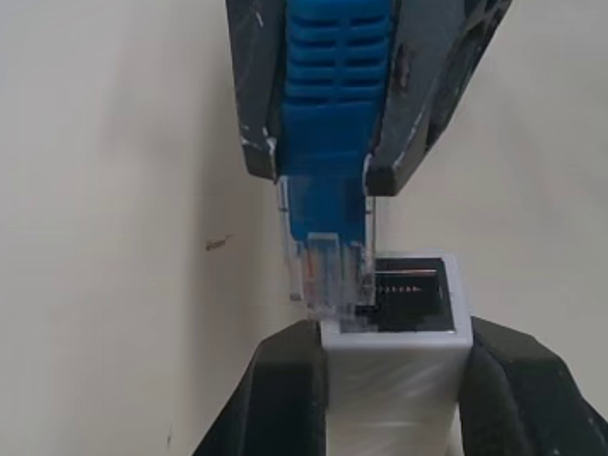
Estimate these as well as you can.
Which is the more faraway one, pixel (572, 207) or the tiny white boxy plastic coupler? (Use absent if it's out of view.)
Pixel (572, 207)
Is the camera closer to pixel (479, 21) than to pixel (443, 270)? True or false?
True
